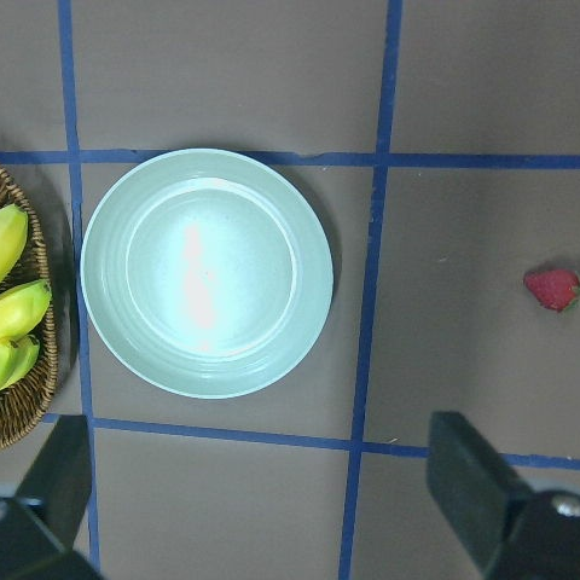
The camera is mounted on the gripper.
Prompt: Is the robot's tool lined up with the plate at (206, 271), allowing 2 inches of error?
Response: yep

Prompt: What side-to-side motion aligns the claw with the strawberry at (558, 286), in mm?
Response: In the left-right direction, the strawberry at (558, 286) is displaced from the claw by 222 millimeters to the right.

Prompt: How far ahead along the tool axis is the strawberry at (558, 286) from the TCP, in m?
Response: The along-axis distance from the fingertips to the strawberry at (558, 286) works out to 0.243 meters.

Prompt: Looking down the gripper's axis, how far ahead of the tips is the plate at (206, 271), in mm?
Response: For the fingertips to be even with the plate at (206, 271), the arm must advance 297 millimeters.

